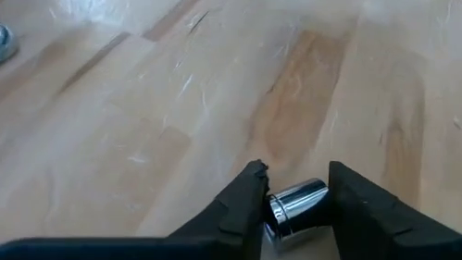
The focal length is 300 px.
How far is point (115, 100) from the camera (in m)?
0.100
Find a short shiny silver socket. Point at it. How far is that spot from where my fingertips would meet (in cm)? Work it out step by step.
Where the fingertips would meet: pixel (301, 176), depth ~ 11.0 cm
Short shiny silver socket: pixel (297, 217), depth ~ 7.7 cm
Forward = object depth - fingertip depth = 7.7 - 11.0 = -3.3 cm
Right of the fingertips ~ -0.4 cm
Down from the fingertips ~ 0.5 cm
Distance = sqrt(forward**2 + right**2 + down**2) = sqrt((-3.3)**2 + (-0.4)**2 + 0.5**2) = 3.4 cm
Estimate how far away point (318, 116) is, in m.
0.102
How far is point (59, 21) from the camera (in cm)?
12.0
